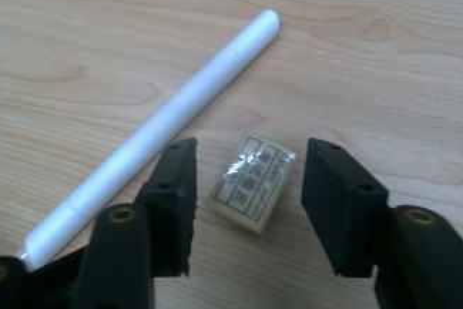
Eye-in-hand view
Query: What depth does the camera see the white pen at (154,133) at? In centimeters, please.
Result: Roughly 12.5 centimeters
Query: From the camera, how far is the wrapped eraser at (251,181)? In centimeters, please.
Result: Roughly 11.1 centimeters
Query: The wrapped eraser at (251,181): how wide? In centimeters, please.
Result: Roughly 2.1 centimeters
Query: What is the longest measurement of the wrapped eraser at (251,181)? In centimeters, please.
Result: Roughly 3.2 centimeters
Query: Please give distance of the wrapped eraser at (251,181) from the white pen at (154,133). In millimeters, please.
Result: Roughly 44 millimeters
